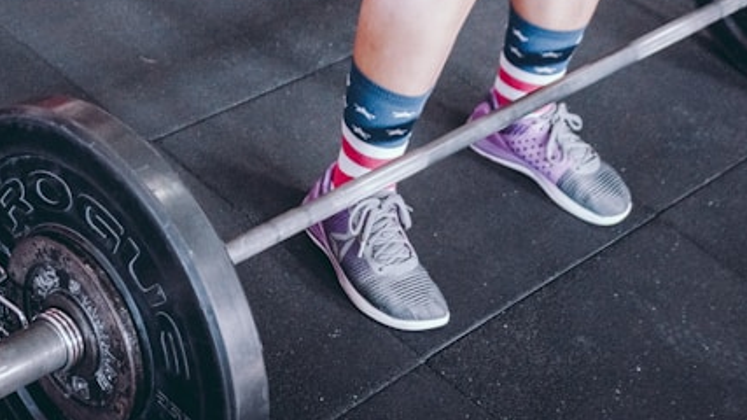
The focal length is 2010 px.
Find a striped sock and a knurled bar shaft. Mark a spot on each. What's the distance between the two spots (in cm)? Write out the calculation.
Striped sock: at (373, 126), depth ≈ 248.4 cm
Knurled bar shaft: at (506, 114), depth ≈ 242.7 cm
Difference across the image ≈ 15.8 cm
Depth difference = 248.4 − 242.7 = 5.7 cm
Straight-line distance = √(difference across the image² + depth difference²) = √(15.8² + 5.7²) = 16.8 cm
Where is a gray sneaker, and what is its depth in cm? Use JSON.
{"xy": [380, 261], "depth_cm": 257.4}
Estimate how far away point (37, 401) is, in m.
2.24
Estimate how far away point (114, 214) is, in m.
2.00
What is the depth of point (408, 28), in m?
2.37
